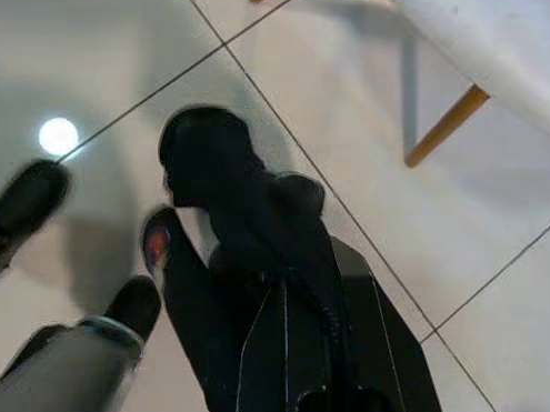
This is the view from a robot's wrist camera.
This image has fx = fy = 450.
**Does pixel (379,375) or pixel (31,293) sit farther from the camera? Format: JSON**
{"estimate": "pixel (31,293)"}

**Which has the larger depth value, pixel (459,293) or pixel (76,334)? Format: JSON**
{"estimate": "pixel (459,293)"}

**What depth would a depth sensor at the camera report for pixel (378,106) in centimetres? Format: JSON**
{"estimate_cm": 69.0}

